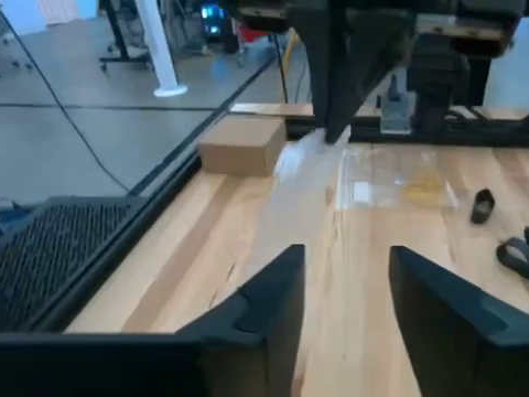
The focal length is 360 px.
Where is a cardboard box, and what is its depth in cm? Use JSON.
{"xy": [240, 147], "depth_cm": 51.4}
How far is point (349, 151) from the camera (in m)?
0.590
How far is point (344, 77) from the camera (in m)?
0.208
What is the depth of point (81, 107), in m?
3.098
